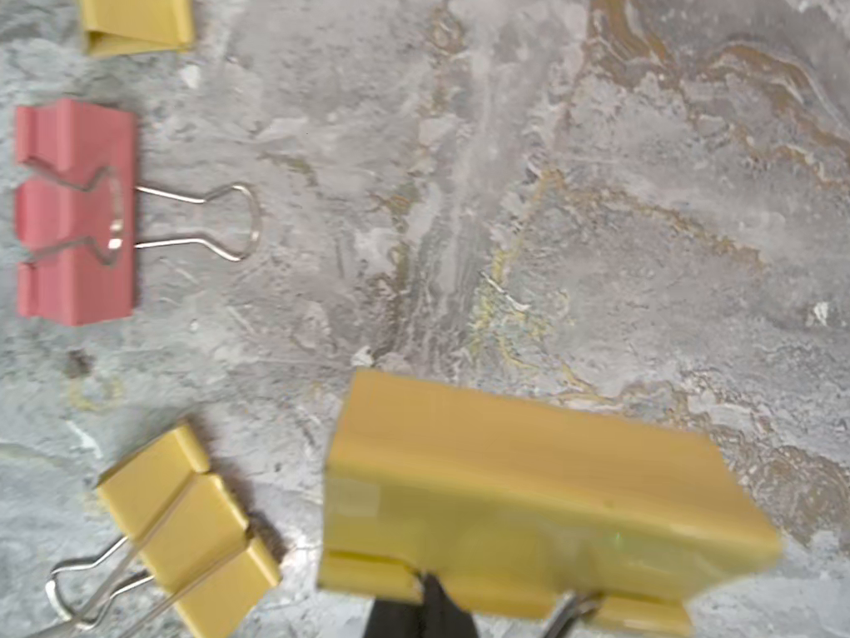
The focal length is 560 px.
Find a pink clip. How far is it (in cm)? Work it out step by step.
Pixel: (70, 137)
Edge pixels: (14, 211), (134, 212)
Size in pixels = √((134 - 14)² + (212 - 211)²) = 120 px
Physical size ≈ 3.0 cm
Depth = focal length · physical size / size in pixels = 560 · 3.0 / 120 = 14.0 cm
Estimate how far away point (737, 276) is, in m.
0.174
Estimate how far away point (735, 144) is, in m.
0.170
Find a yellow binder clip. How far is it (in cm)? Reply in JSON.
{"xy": [170, 502], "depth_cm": 14.8}
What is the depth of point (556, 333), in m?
0.170
